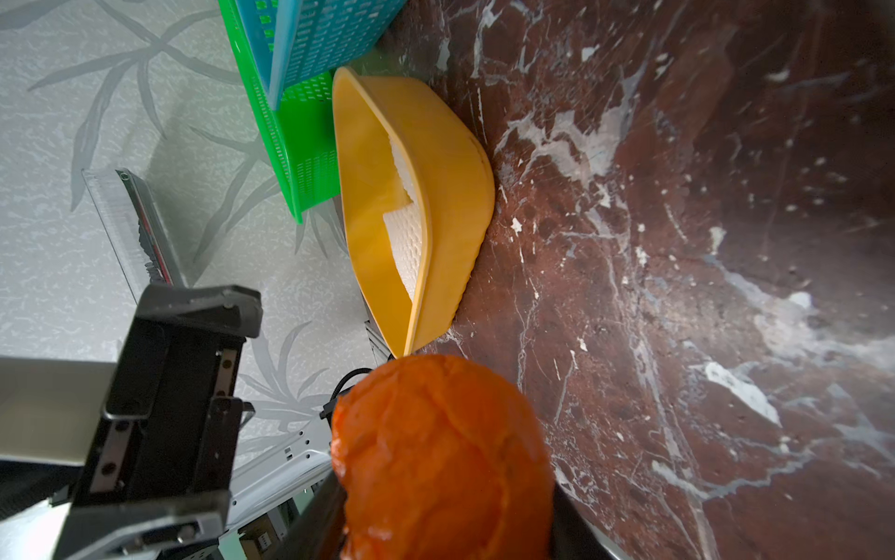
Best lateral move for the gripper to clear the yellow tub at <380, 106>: right.
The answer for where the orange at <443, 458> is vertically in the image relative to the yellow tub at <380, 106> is down.
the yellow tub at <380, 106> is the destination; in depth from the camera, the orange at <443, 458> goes farther
